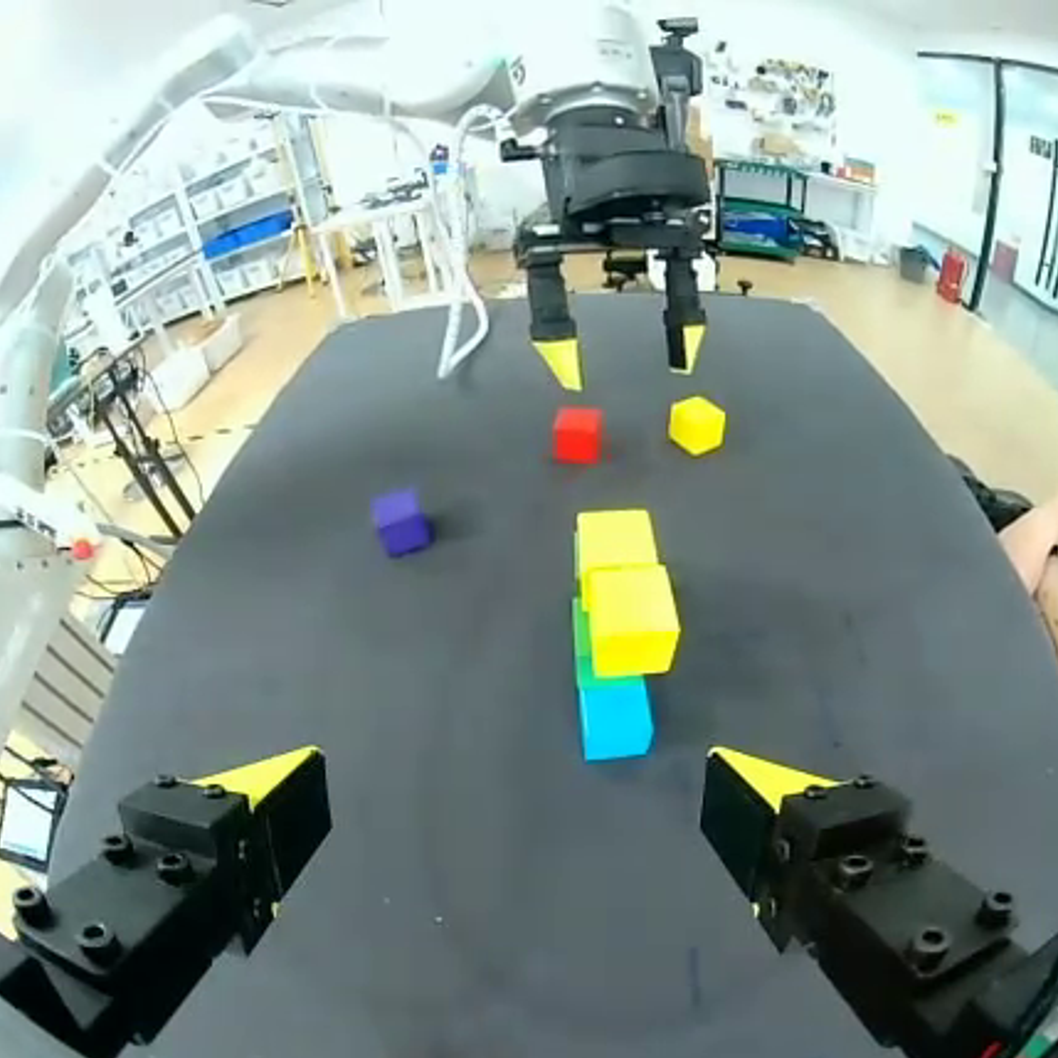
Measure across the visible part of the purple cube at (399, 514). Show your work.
Real size ≈ 4.2 cm
Edges: (390, 491), (414, 551)
Apparent size = √((414 − 390)² + (551 − 491)²) = 65 px
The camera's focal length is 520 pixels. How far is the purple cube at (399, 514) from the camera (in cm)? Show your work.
Distance from the camera = focal length × real size / apparent size = 520 × 4.2 / 65 = 33.6 cm
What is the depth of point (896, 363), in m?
2.052
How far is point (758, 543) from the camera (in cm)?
31.6
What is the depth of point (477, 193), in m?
3.187
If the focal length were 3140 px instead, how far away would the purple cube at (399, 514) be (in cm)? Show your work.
Distance from the camera = focal length × real size / apparent size = 3140 × 4.2 / 65 = 202.9 cm
